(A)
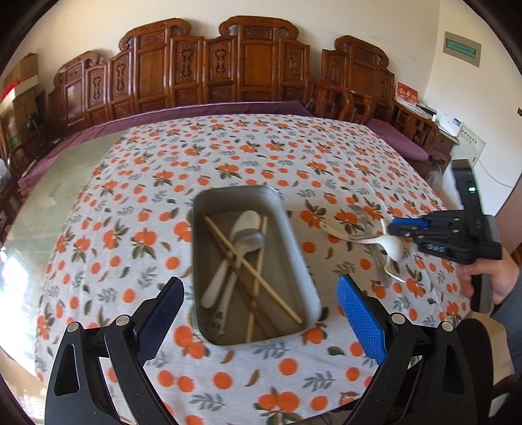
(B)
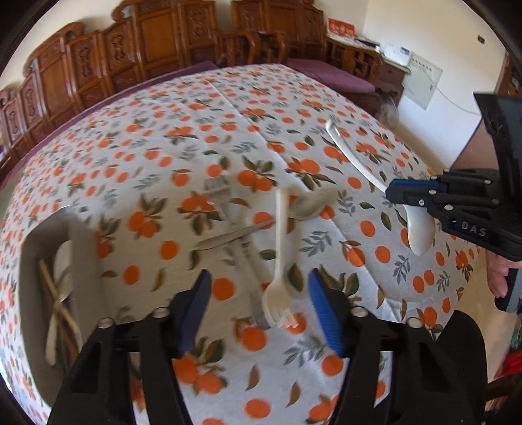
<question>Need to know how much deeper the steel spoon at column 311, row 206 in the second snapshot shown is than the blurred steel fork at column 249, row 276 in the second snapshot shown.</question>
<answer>4.4cm.</answer>
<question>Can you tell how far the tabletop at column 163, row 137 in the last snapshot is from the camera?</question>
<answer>About 28.4cm.</answer>
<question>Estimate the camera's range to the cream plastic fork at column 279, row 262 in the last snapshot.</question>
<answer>That's 18.4cm.</answer>
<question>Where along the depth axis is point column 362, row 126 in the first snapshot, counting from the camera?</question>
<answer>Maybe 73.7cm.</answer>
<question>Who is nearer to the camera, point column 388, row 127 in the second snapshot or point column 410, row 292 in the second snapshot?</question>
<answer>Point column 410, row 292 in the second snapshot sits closer.</answer>
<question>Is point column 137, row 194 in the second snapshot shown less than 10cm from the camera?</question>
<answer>no</answer>
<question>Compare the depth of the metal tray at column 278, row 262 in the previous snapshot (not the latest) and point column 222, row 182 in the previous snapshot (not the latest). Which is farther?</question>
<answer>My answer is point column 222, row 182 in the previous snapshot (not the latest).</answer>
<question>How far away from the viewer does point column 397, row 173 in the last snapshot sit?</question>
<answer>Close to 26.7cm.</answer>
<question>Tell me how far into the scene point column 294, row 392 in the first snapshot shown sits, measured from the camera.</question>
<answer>Approximately 16.1cm.</answer>
